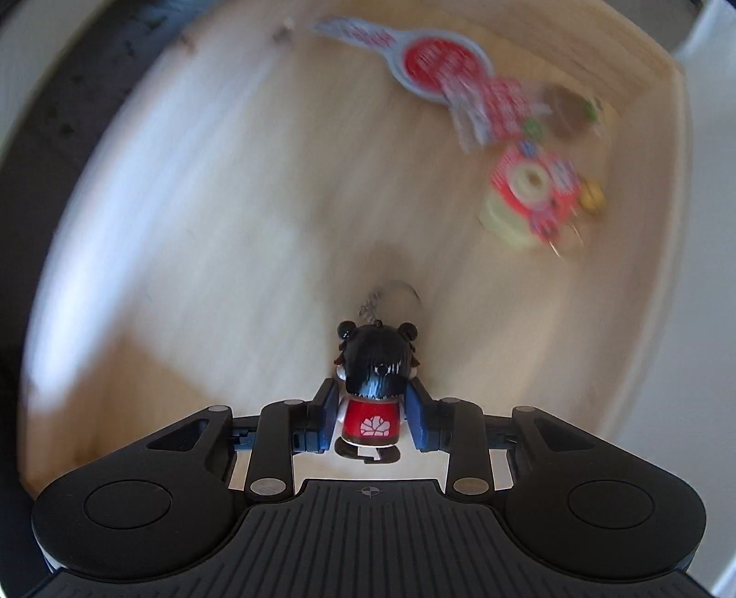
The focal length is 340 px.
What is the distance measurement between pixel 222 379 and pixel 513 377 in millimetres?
146

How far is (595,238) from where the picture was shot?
15.3 cm

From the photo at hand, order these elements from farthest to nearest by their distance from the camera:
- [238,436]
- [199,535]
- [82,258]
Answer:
[82,258] > [238,436] > [199,535]

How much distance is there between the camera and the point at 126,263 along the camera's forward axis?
0.153 m

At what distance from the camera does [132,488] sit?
0.048 meters

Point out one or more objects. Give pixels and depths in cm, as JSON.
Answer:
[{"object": "red-and-yellow toy", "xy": [533, 193], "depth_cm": 13.7}, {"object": "brown disc", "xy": [568, 110], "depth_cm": 15.0}, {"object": "round red lid", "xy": [437, 62], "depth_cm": 15.0}, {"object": "red sachet", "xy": [498, 107], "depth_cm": 14.7}, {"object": "doll keychain", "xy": [375, 373], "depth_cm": 12.8}, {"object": "wooden drawer", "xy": [207, 229], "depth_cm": 15.8}]

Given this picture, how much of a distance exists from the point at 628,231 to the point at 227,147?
0.734ft

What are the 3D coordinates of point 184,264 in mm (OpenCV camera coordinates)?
(-95, -20, 158)

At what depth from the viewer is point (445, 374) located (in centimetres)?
15.8

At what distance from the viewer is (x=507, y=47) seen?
0.157 meters

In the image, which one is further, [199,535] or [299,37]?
[299,37]

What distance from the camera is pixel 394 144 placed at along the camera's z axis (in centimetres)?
15.8

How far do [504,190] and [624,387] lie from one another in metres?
0.129

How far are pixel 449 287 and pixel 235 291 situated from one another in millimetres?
102

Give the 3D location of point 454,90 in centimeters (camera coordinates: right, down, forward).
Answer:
(4.4, -11.0, 15.0)

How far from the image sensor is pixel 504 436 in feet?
0.285

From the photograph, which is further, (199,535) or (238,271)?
(238,271)

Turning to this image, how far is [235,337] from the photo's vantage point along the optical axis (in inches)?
6.23
